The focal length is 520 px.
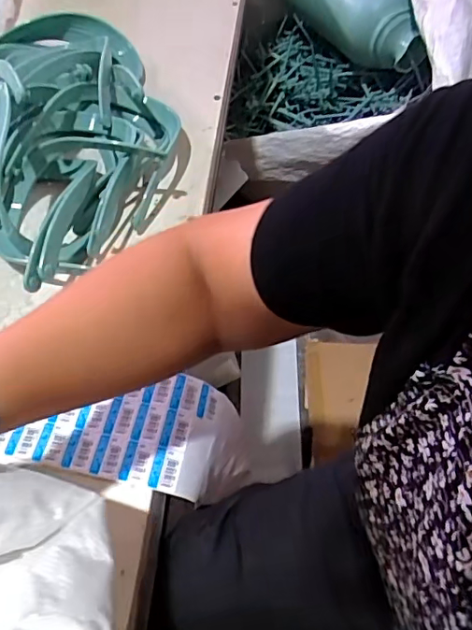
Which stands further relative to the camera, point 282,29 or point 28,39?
point 282,29

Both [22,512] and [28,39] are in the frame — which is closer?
[22,512]

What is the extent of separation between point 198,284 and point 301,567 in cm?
25.0

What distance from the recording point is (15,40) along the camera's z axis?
2.389 ft

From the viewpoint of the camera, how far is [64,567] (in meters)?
0.325

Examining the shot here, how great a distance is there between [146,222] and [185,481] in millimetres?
292

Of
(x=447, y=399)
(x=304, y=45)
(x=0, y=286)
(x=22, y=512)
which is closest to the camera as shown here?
(x=447, y=399)

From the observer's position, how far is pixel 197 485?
475 mm

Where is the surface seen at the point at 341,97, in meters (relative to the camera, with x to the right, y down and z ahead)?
(0.212, -0.437, 1.036)

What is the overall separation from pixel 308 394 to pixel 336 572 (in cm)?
56.2

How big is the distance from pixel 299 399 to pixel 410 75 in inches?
25.38

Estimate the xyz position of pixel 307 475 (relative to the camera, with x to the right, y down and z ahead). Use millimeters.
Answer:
(66, 148, 499)

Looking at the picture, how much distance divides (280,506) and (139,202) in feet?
1.223

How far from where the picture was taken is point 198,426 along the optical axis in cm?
50.1

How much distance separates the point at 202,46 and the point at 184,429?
68.4cm

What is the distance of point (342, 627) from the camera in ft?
1.412

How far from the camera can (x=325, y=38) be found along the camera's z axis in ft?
3.581

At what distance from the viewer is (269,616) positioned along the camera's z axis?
42.8cm

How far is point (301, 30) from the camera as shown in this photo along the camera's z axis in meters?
1.137

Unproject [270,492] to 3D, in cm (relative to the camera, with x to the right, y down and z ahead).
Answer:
(3.1, 16.1, 49.0)

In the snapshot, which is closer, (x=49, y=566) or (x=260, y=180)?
(x=49, y=566)

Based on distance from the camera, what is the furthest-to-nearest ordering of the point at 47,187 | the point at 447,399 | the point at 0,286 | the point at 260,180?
the point at 260,180 > the point at 47,187 > the point at 0,286 > the point at 447,399

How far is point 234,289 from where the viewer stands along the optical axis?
339 millimetres
